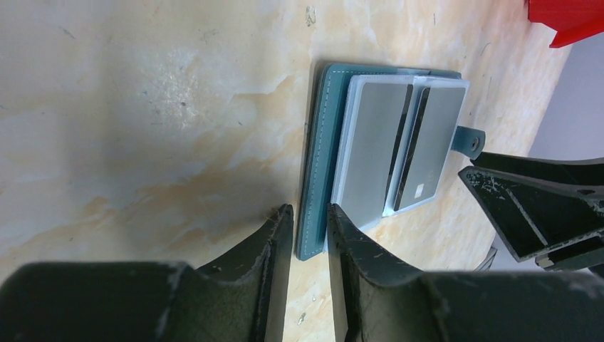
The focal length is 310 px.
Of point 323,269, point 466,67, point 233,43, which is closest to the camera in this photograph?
point 233,43

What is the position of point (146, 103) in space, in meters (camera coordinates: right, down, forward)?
(-0.048, -0.020, 0.091)

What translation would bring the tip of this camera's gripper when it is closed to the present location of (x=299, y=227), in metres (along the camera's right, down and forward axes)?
(-0.004, 0.010, 0.013)

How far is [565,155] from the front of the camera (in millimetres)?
605

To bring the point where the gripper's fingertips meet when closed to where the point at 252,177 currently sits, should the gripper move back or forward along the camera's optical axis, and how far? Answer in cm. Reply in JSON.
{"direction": "back", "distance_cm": 1.9}

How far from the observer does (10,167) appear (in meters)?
0.075

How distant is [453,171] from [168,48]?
11.47 inches

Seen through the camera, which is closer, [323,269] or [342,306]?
[342,306]

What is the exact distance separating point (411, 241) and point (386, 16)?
0.692 ft

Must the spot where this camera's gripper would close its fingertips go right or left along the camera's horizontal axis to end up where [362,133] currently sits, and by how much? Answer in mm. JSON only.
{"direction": "right", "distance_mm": 27}

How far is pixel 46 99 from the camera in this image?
7.5 cm

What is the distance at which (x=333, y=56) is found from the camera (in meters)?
0.139

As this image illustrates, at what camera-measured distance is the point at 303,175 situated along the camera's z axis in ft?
0.500

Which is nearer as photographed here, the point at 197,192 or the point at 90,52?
the point at 90,52

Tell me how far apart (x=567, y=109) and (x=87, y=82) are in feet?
2.523

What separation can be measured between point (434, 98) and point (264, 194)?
125 mm

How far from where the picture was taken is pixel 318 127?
0.139 m

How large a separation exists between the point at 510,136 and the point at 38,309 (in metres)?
0.516

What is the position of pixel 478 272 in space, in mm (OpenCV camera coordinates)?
(18, 11, 33)

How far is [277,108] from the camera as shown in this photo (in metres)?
0.127

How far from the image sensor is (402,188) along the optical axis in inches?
8.20

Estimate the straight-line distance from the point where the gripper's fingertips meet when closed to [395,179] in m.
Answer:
0.076

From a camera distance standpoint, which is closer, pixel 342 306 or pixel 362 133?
pixel 342 306

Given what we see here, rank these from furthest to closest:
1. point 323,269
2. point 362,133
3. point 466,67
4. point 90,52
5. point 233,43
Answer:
point 466,67
point 323,269
point 362,133
point 233,43
point 90,52

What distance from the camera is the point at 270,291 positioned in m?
0.086

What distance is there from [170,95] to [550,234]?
265mm

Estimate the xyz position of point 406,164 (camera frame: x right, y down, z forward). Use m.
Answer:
(0.064, -0.004, 0.199)
